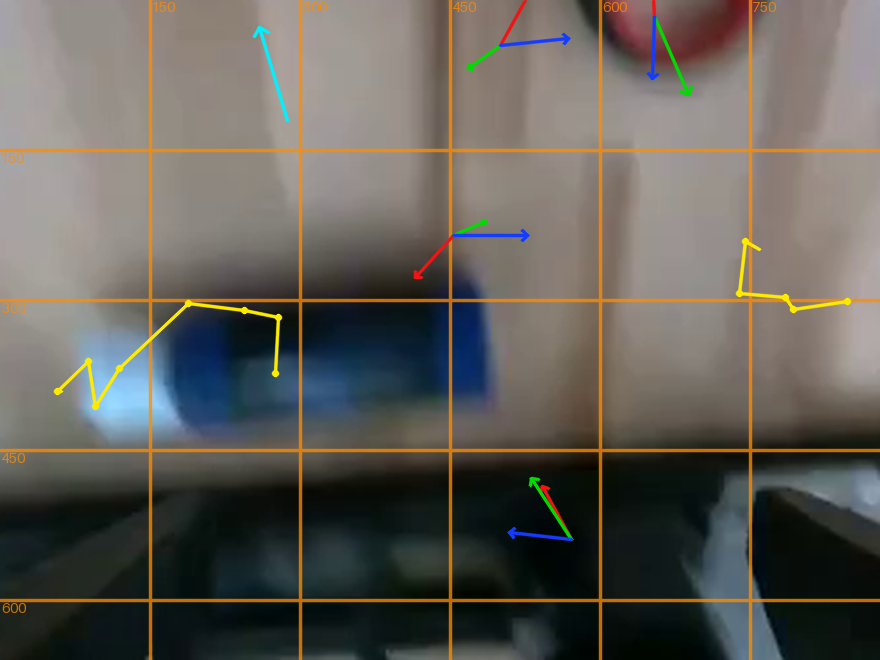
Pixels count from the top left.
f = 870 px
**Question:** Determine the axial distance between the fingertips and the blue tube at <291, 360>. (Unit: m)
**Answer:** 0.096 m.

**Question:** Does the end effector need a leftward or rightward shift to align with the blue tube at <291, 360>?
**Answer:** Left.

